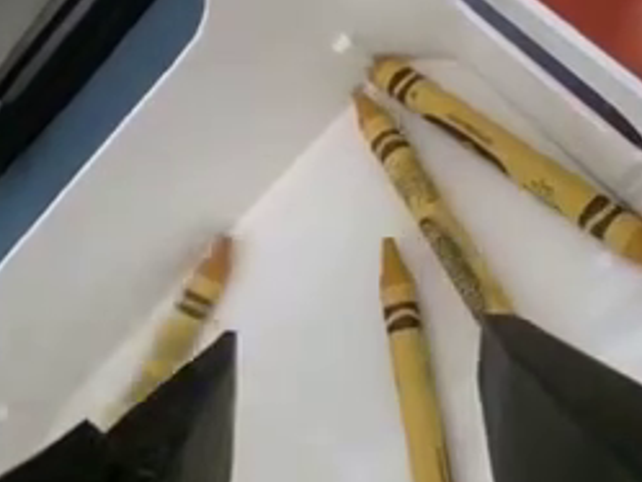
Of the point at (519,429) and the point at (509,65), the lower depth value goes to the point at (519,429).
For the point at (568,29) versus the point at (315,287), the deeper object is the point at (315,287).
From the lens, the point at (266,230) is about 9.2 inches away.
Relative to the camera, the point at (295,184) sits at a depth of 9.1 inches.
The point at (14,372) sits 9.2 inches from the camera.
